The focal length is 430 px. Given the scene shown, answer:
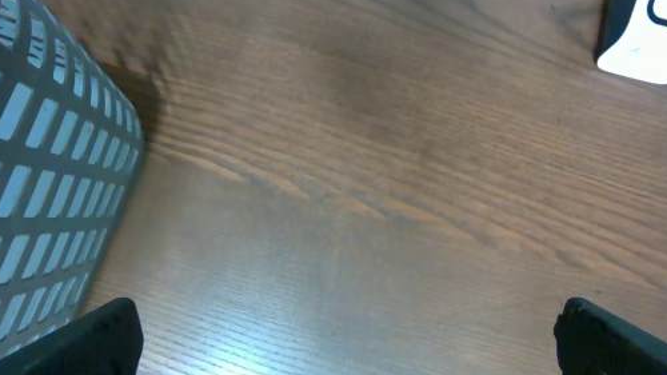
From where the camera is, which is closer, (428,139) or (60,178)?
(60,178)

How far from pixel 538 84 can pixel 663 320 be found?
0.259m

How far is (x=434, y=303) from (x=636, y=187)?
0.779 ft

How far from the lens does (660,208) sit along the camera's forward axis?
1.387 feet

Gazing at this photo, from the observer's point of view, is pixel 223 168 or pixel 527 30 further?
pixel 527 30

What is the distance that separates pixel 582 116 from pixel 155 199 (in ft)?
1.403

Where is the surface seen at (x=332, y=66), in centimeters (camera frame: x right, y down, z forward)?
(-0.1, -12.1, 42.7)

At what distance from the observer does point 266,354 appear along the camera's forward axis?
395 mm

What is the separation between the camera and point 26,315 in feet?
0.888

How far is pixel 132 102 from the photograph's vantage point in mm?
415

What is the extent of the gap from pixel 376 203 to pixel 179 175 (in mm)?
188

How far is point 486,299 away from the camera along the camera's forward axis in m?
0.407

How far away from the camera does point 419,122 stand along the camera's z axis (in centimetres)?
42.4

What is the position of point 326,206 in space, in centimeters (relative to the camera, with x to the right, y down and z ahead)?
(-0.7, 1.7, 41.1)

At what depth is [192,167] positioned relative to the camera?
1.347 ft

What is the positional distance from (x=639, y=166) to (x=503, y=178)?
0.144 meters

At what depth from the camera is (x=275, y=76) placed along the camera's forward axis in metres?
0.423

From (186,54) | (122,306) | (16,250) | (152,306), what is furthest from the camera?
(186,54)

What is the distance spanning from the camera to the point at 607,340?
0.075 metres

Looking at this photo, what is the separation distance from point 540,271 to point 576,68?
0.212 meters

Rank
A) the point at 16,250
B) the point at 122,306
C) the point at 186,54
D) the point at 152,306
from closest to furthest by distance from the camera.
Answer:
the point at 122,306 < the point at 16,250 < the point at 152,306 < the point at 186,54

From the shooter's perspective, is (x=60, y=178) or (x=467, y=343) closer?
(x=60, y=178)

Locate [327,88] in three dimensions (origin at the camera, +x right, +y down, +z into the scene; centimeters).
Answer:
(-0.6, -9.7, 42.4)
